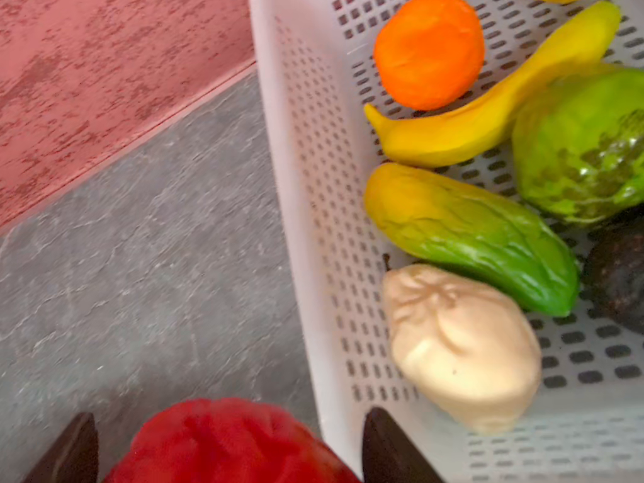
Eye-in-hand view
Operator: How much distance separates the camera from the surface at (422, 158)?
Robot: 31.4 cm
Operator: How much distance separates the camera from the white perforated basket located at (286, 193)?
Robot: 24.4 cm
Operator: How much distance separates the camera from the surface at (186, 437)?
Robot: 7.8 cm
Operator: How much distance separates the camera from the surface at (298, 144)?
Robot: 26.8 cm
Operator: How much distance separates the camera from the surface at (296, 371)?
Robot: 32.4 cm
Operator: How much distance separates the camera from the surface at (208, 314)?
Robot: 36.0 cm
